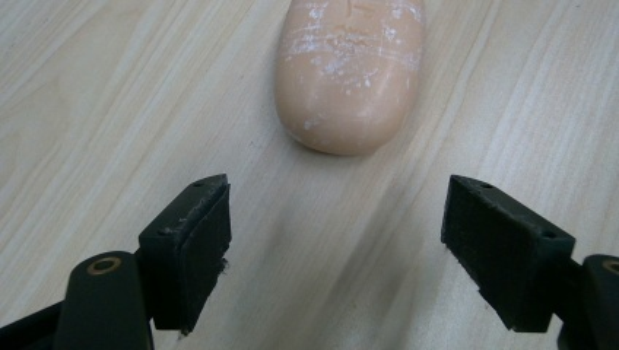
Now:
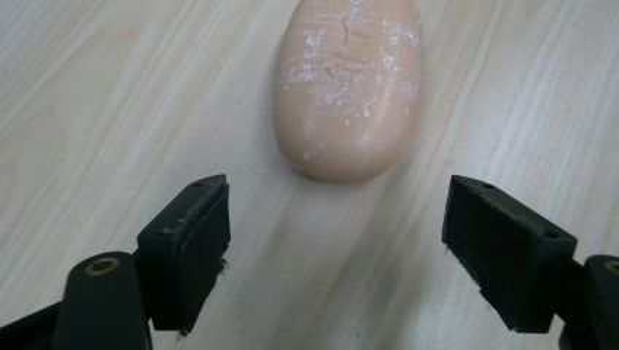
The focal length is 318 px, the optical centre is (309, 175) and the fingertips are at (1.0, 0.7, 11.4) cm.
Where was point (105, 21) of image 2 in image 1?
out of view
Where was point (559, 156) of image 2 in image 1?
[560, 135]
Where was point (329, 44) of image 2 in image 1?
[332, 16]
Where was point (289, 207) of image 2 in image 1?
[289, 180]
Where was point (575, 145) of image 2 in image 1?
[576, 124]
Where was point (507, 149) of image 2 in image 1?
[508, 127]
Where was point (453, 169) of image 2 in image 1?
[453, 146]
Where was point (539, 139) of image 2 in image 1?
[540, 118]
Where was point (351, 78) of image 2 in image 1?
[353, 49]
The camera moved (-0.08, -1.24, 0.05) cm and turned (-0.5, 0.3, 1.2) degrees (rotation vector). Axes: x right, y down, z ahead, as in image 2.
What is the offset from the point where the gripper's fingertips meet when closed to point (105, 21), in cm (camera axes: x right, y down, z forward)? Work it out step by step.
Match in image 1: out of view, so can't triangulate
Depth ≈ 16.1 cm
Right of the camera = (x - centre x) · depth / focal length = (105 - 309) · 16.1 / 318 = -10.3 cm
Down from the camera = (y - centre y) · depth / focal length = (21 - 175) · 16.1 / 318 = -7.8 cm
Offset = (right, down, depth) - fingertips = (-10.3, -7.8, 16.1) - (1.0, 0.7, 11.4) = (-11.3, -8.5, 4.7) cm
Is that point where the fingertips would close? no
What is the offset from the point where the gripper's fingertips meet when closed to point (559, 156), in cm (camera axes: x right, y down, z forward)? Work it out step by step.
Match in image 1: (560, 135)
Lens distortion: small
Without the rotation = (560, 135) rotated by (0.5, -0.3, -1.2) degrees = (557, 127)
Parallax in y = 127 - 156 = -29 px
Pixels from centre = 127 - 175 = -48 px
Depth = (focal length · move down - pixels from centre · move ahead) / parallax = (318 · (-1.24) - (-48) · 0.05) / (-29) = (-394.32 - (-2.4)) / (-29) = -391.92 / (-29) = 13.5 cm
Right of the camera = (x - centre x) · depth / focal length = (559 - 309) · 13.5 / 318 = 10.6 cm
Down from the camera = (y - centre y) · depth / focal length = (156 - 175) · 13.5 / 318 = -0.8 cm
Offset = (right, down, depth) - fingertips = (10.6, -0.8, 13.5) - (1.0, 0.7, 11.4) = (9.6, -1.5, 2.1) cm
Is that point where the fingertips would close? no
